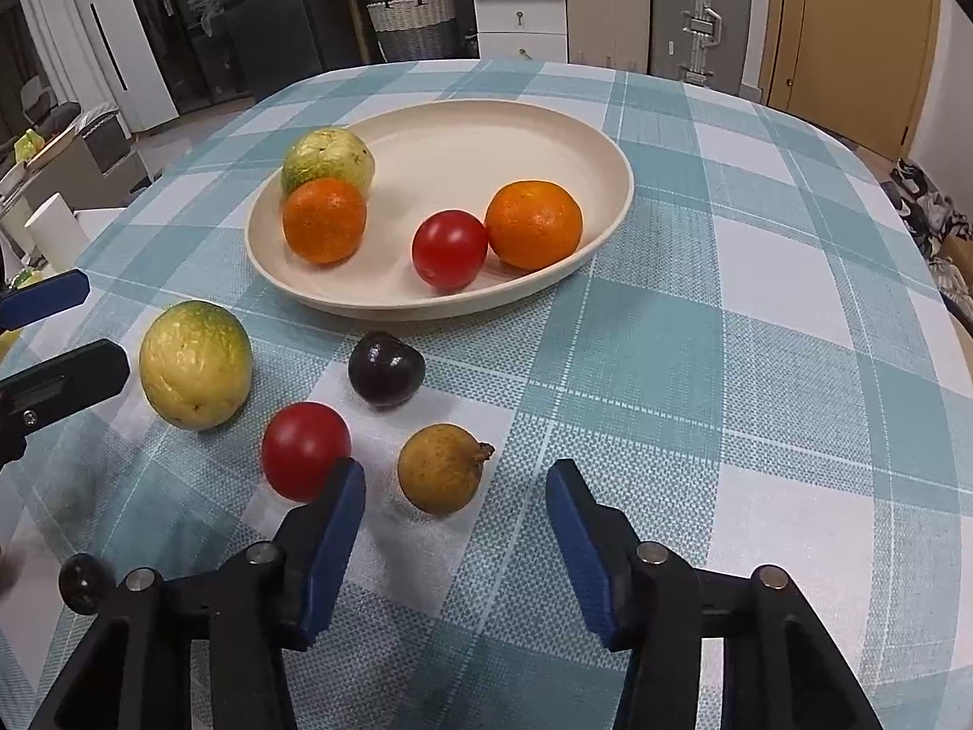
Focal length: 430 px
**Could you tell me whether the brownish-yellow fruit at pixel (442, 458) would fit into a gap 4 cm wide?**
Yes

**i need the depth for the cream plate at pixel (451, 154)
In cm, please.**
24 cm

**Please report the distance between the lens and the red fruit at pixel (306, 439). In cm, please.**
12 cm

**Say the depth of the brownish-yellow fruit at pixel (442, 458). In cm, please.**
11 cm

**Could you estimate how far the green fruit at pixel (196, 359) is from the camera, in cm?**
13 cm

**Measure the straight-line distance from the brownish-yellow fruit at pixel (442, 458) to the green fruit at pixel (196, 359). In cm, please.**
9 cm

